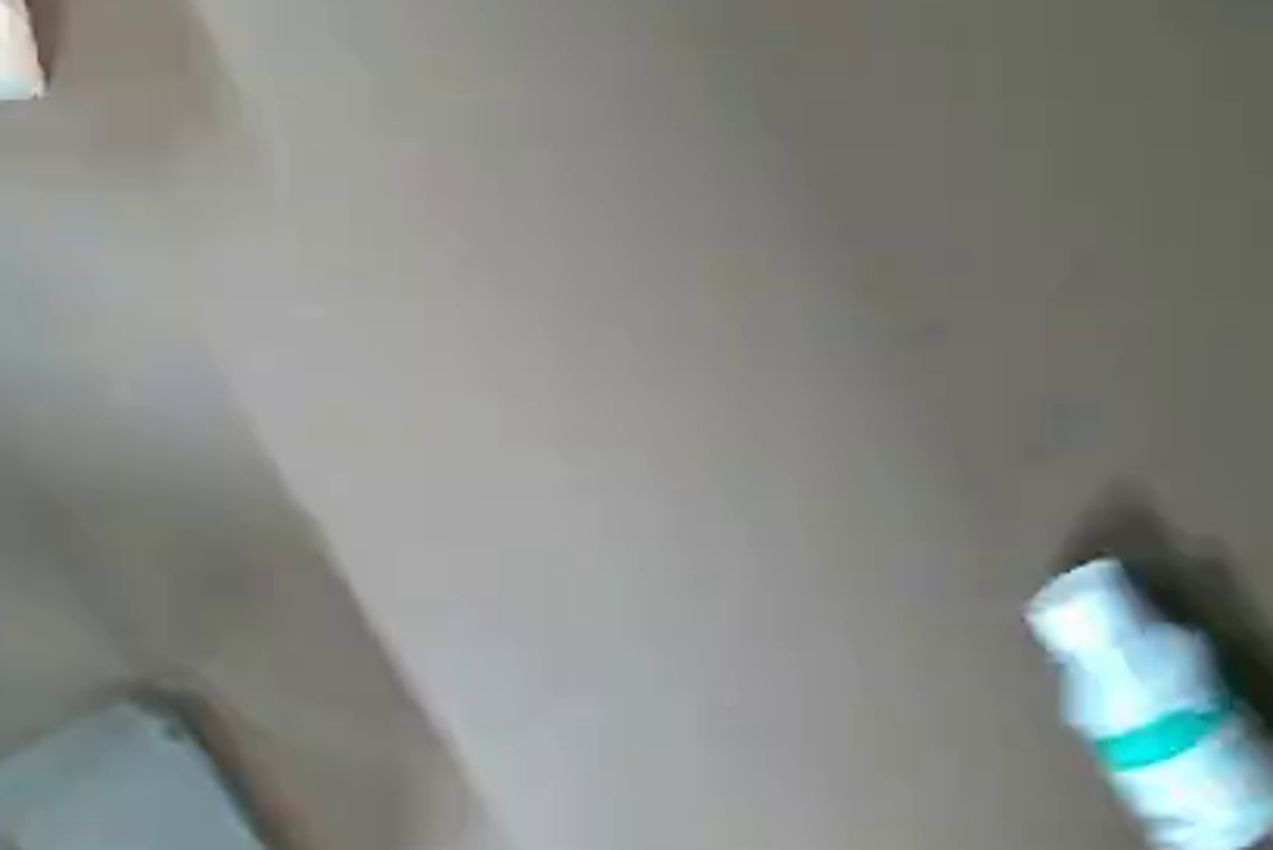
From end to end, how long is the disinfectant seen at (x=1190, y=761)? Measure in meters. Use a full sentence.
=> Measured end to end, the disinfectant seen at (x=1190, y=761) is approximately 0.107 m.
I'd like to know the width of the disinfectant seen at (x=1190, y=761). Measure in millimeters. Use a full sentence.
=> The disinfectant seen at (x=1190, y=761) has a width of 45 mm.
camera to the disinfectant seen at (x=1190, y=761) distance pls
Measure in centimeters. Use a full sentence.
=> The z-distance from the camera to the disinfectant seen at (x=1190, y=761) is 38.3 cm.
